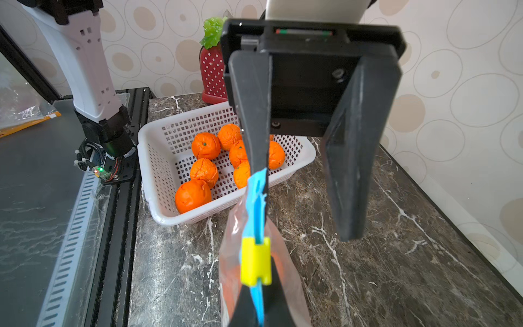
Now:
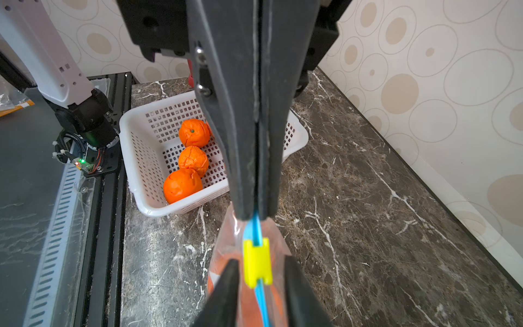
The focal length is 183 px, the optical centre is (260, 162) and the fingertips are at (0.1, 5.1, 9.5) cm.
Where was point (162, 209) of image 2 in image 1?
[173, 218]
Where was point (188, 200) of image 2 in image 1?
[198, 210]
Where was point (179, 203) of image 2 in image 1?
[189, 213]
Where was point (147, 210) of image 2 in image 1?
[160, 218]
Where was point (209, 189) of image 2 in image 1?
[218, 201]
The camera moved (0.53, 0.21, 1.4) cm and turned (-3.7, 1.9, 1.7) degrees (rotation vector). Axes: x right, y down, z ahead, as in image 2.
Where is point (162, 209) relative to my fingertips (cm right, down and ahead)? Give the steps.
Same point in image 1: (173, 218)
Lens distortion: small
Corrected for the turn = (173, 218) rotated by (3.7, -1.9, -1.7) degrees = (169, 209)
Parallax in x = 169 - 162 = 7 px, too small to triangulate
Depth by eye ≈ 28.8 cm
Right of the camera ≈ -15.6 cm
Down from the camera ≈ 6.8 cm
Offset = (right, down, depth) - fingertips = (-15.6, 6.8, 28.8) - (0.1, 5.1, 9.5) = (-15.7, 1.7, 19.3) cm
Between the fingers? no
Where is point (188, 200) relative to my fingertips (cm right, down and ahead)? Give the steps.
Same point in image 1: (198, 210)
Lens distortion: small
Corrected for the turn = (198, 210) rotated by (3.7, -1.9, -1.7) degrees = (193, 200)
Parallax in x = 193 - 188 = 5 px, too small to triangulate
Depth by eye ≈ 29.9 cm
Right of the camera ≈ -11.9 cm
Down from the camera ≈ 5.8 cm
Offset = (right, down, depth) - fingertips = (-11.9, 5.8, 29.9) - (0.1, 5.1, 9.5) = (-12.0, 0.7, 20.4) cm
Between the fingers? no
